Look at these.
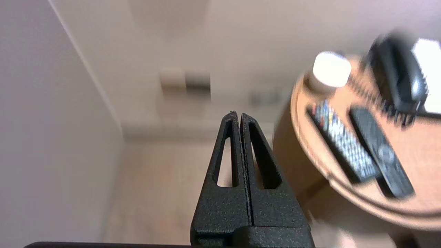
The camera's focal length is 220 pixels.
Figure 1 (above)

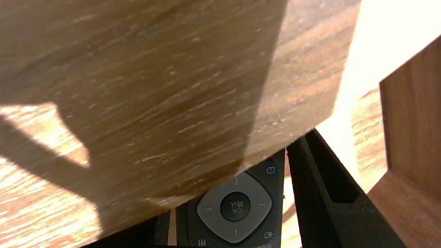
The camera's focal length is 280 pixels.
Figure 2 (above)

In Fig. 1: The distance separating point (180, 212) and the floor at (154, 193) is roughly 13.9 centimeters.
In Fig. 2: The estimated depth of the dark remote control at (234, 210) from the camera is 8.6 centimeters.
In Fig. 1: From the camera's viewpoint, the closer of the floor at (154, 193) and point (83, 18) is point (83, 18).
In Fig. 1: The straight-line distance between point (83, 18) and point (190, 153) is 67.3 centimeters.
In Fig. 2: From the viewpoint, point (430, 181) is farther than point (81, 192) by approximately 11.0 centimeters.
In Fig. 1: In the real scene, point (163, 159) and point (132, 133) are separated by 23.5 centimeters, point to point.
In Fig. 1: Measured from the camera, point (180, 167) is 103.7 centimeters away.
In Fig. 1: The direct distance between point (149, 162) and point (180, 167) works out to 15.1 centimeters.
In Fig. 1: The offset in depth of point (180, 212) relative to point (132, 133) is -23.7 centimeters.
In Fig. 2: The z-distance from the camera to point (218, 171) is 6.8 centimeters.
